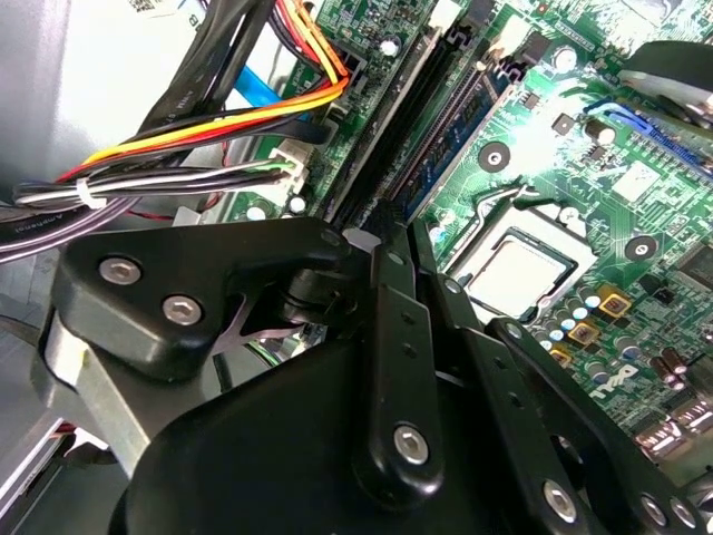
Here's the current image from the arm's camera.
How far back from the lens is the point at (381, 135)?
Answer:
157 mm
how far away is the point at (673, 447) from the camera in this shot
Answer:
227 mm
What's the spatial distance between the point at (224, 400) and the point at (186, 265)?
Answer:
30 mm
Can you see whether the point at (673, 176) or the point at (306, 487) is farther from the camera?
Answer:
the point at (673, 176)
how far is the point at (381, 135) from the point at (673, 176) in real life
Answer:
112 mm
From where the camera stands, is the point at (260, 191) or the point at (224, 400) closer?
Answer:
the point at (224, 400)
